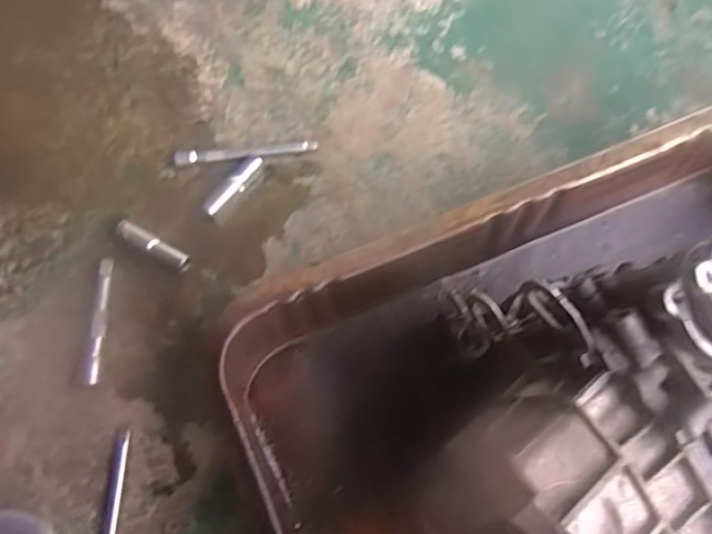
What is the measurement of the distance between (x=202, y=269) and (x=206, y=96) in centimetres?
20.9

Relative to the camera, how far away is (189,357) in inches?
23.81

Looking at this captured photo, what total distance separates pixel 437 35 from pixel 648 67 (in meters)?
0.249

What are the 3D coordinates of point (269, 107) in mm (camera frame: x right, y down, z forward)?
(-97, -179, 711)

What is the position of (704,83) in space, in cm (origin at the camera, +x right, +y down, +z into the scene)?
(40.3, -21.3, 73.2)

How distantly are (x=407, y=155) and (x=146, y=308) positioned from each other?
0.317m

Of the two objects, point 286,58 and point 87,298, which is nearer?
point 87,298

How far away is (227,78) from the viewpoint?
725 mm

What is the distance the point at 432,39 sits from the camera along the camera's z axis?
0.746 m

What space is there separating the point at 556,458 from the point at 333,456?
24.8 cm

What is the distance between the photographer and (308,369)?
591 mm

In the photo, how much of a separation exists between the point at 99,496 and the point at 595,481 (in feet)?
1.398

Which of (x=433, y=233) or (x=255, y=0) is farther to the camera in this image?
(x=255, y=0)

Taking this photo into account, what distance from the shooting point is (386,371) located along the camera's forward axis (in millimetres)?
589

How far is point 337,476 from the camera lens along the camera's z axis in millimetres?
569

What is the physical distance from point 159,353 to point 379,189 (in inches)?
11.07

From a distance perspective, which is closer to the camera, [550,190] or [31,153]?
[550,190]

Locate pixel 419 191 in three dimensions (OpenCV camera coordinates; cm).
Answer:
(6.8, -8.1, 67.9)

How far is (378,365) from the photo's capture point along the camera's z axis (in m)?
0.591

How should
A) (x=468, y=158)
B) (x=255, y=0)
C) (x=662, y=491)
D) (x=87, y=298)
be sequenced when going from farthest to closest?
1. (x=255, y=0)
2. (x=468, y=158)
3. (x=87, y=298)
4. (x=662, y=491)

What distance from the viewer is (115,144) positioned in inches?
27.20

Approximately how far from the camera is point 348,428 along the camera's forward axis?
1.910ft

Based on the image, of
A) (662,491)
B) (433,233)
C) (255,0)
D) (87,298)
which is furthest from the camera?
(255,0)
